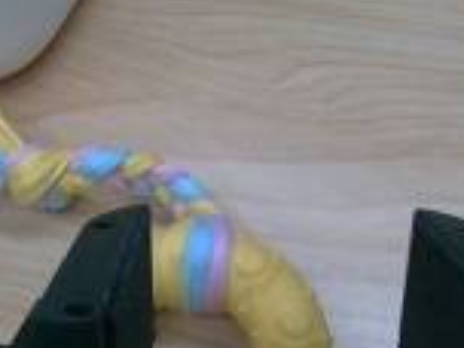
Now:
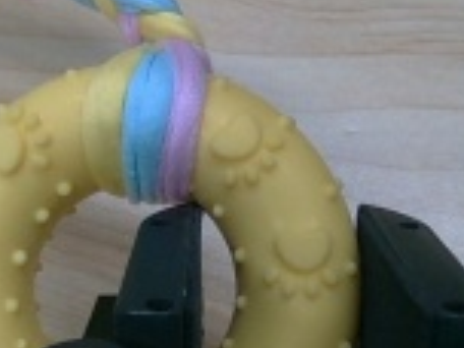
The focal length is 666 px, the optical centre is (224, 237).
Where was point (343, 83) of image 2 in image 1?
[364, 183]
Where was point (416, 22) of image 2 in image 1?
[422, 130]
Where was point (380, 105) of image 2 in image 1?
[398, 200]
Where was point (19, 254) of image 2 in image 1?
hidden
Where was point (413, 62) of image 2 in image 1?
[423, 163]
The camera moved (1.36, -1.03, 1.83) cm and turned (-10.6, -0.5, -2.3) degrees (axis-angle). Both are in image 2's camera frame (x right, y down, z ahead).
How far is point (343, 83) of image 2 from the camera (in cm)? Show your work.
Match in image 1: (364, 183)
Lens distortion: small
Corrected for the turn = (364, 183) rotated by (10.6, 0.5, 2.3) degrees = (379, 61)
Parallax in x = 379 − 343 = 36 px
Pixels from centre = 379 − 224 = 155 px
Depth = (focal length × move right − pixels from centre × move ahead) / parallax = (666 × 1.36 − 155 × 1.83) / 36 = (905.76 − 283.65) / 36 = 622.11 / 36 = 17.3 cm
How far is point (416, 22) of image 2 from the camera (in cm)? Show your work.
Match in image 1: (422, 130)
Lens distortion: small
Corrected for the turn = (422, 130) rotated by (10.6, 0.5, 2.3) degrees = (445, 7)
Parallax in x = 445 − 416 = 29 px
Pixels from centre = 445 − 224 = 221 px
Depth = (focal length × move right − pixels from centre × move ahead) / parallax = (666 × 1.36 − 221 × 1.83) / 29 = (905.76 − 404.43) / 29 = 501.33 / 29 = 17.3 cm
